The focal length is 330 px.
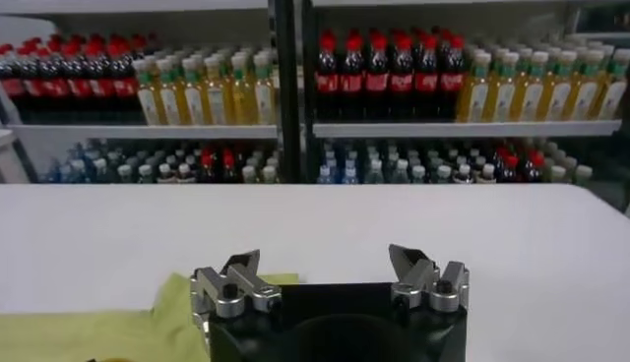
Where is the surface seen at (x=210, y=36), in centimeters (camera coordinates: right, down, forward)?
(-39.5, -53.8, 118.1)

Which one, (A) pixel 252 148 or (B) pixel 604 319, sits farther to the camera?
(A) pixel 252 148

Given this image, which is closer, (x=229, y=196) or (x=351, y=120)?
(x=229, y=196)

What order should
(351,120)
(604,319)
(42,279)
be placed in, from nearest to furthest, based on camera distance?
(604,319) < (42,279) < (351,120)

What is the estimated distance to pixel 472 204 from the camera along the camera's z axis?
1.486 feet

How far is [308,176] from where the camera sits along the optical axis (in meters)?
1.002

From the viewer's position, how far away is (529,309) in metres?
0.297

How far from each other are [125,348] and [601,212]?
1.861ft

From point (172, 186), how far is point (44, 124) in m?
0.859

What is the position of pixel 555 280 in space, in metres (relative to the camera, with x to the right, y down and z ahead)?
(0.239, 0.097, 0.326)

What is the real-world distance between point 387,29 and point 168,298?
3.619 feet

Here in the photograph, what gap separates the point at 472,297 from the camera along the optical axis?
310mm

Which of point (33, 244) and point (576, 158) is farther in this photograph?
point (576, 158)

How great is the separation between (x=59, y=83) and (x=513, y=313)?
125.8cm

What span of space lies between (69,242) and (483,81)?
100.1cm

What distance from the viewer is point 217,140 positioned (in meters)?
1.195

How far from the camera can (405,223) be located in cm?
41.5

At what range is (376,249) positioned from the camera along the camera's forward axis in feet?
1.230

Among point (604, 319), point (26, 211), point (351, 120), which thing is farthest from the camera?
point (351, 120)

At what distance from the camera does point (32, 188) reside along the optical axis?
0.524 meters

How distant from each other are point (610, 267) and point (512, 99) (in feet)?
2.387

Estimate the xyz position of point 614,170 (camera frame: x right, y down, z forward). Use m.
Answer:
(0.881, -0.042, 0.963)

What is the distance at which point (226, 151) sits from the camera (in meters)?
1.120
